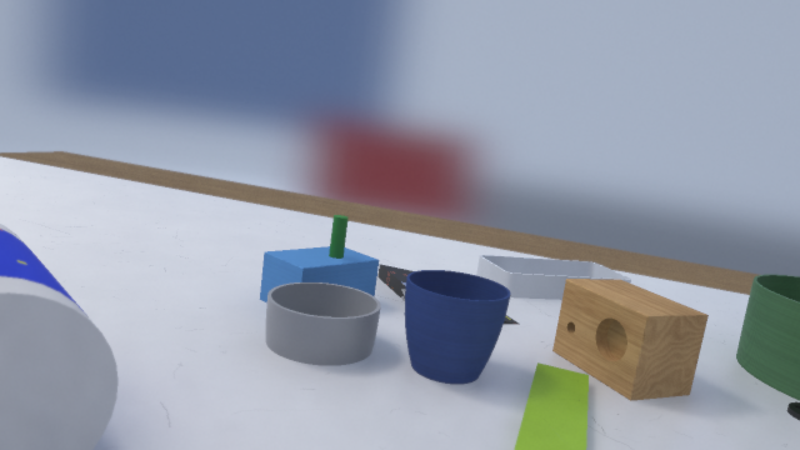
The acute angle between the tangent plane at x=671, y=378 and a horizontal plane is 90°.
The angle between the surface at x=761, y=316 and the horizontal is 89°.
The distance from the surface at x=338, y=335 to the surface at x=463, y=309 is 2.4 in.
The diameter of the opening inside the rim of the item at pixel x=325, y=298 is 2.1 in.
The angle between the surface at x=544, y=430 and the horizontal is 0°.
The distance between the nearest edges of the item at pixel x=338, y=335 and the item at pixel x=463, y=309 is 0.5 in.
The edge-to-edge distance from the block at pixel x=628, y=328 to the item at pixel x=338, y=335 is 4.2 in.
